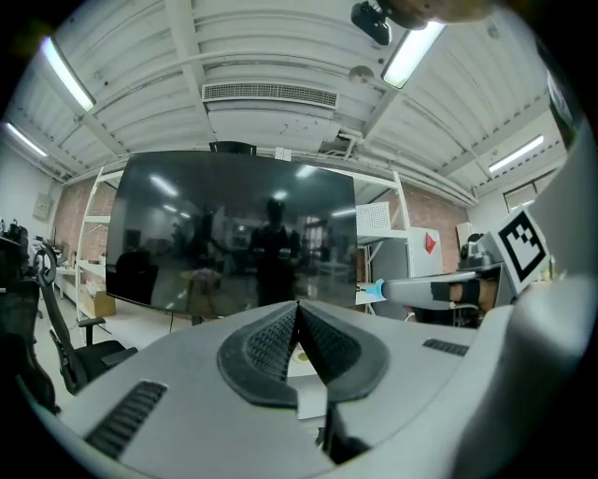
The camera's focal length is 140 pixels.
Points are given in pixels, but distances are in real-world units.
The distance separating pixel x=294, y=194 and pixel x=300, y=115 is roughly 110 cm.
Looking through the camera, pixel x=294, y=194 is about 61 cm away.
From the viewpoint of this photo, pixel x=199, y=127 is 136 cm away.
The depth of pixel x=300, y=115 is 111 cm.
Pixel x=334, y=154 appears at a camera distance of 167 cm.
In this image, the depth of pixel x=320, y=123 is roughly 119 cm.
Looking at pixel x=300, y=295 and pixel x=391, y=183, the one further back is pixel x=391, y=183.
The distance from pixel x=199, y=127 to pixel x=391, y=183 is 233 cm.
